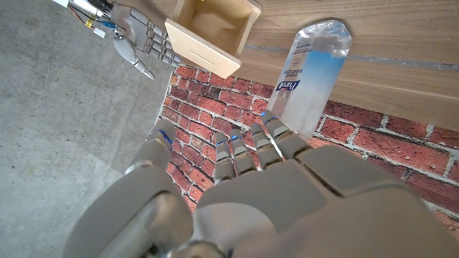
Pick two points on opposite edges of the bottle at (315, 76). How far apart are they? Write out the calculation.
Real size: about 8.9 cm
Opposite edges: (285, 64), (334, 84)
Size in the image = sqrt((334 - 285)^2 + (84 - 64)^2) = 53 px
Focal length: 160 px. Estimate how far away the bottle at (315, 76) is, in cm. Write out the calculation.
Depth = focal length * real size / size in the image = 160 * 8.9 / 53 = 26.9 cm
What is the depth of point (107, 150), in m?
0.912
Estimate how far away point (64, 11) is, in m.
0.643
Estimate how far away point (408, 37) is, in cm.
23.8
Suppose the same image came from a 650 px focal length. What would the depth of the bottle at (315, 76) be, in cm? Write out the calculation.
Depth = focal length * real size / size in the image = 650 * 8.9 / 53 = 109.2 cm
